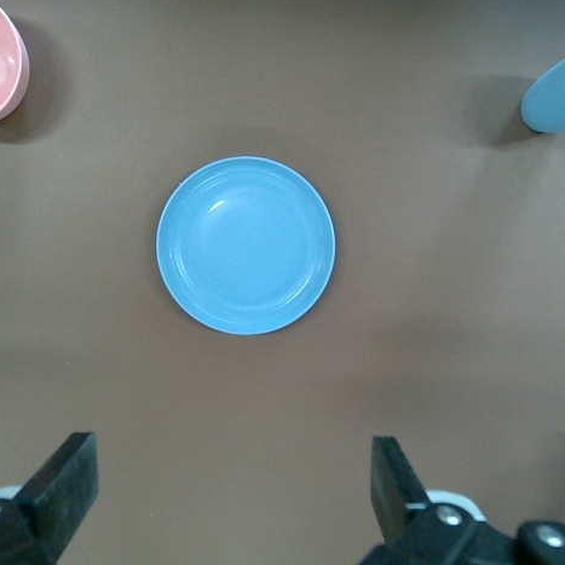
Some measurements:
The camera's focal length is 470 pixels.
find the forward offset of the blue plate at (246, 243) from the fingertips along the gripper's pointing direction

38.8 cm from the fingertips.

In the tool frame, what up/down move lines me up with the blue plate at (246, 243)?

Go 5.3 cm up.

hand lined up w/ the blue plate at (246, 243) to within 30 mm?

No.

